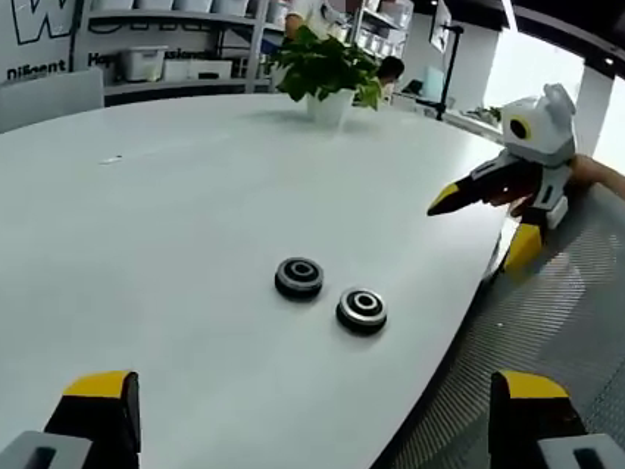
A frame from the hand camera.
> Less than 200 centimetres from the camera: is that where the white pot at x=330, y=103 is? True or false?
true
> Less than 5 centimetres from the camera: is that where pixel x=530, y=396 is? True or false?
false
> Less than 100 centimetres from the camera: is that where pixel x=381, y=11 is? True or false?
false
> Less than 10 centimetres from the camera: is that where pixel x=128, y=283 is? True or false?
false
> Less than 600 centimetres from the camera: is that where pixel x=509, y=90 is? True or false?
true
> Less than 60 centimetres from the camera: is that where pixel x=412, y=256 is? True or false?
true
